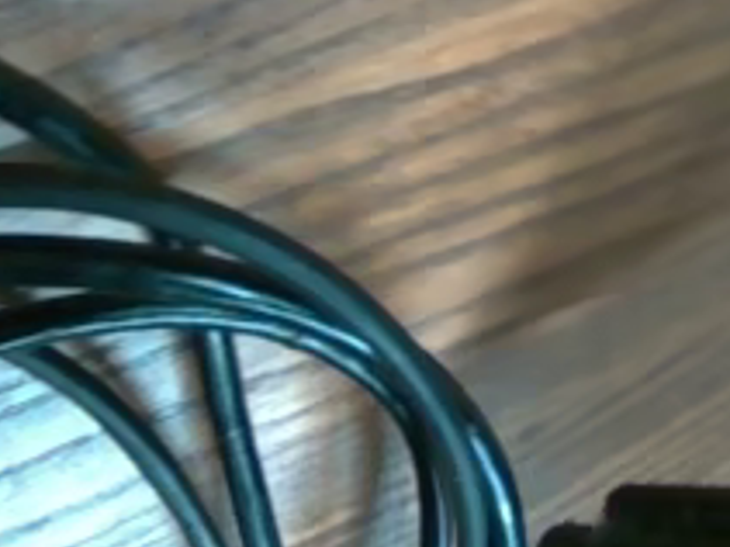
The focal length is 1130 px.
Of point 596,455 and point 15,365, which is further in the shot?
point 596,455

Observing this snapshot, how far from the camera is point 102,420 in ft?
0.458

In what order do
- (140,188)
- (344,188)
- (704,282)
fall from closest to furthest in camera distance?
1. (140,188)
2. (344,188)
3. (704,282)

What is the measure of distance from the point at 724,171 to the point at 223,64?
0.086 metres

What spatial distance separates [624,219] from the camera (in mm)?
168

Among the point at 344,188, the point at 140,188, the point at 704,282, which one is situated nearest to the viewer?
the point at 140,188

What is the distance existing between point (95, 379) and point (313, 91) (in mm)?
43

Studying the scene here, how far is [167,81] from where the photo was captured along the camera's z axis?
12.5 centimetres

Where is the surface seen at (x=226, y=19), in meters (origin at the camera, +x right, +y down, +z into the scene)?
(-0.015, -0.028, 0.124)

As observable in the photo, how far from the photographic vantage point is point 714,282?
0.185 meters

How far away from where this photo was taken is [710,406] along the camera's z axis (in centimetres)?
20.2

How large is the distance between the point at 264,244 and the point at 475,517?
51 mm

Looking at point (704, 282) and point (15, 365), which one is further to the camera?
point (704, 282)

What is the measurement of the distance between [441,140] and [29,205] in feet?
0.174

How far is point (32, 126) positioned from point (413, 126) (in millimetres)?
47

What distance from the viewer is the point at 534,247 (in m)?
0.162

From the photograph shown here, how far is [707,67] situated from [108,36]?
0.285 ft

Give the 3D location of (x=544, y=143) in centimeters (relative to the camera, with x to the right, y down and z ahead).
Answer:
(2.5, -1.8, 15.4)

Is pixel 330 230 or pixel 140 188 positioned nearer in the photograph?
pixel 140 188

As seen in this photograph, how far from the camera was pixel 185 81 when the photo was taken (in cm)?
12.5

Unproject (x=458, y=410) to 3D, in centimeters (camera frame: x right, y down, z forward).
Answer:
(1.2, 1.7, 14.3)

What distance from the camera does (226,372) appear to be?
0.475 ft

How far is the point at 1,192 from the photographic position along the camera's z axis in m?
0.116
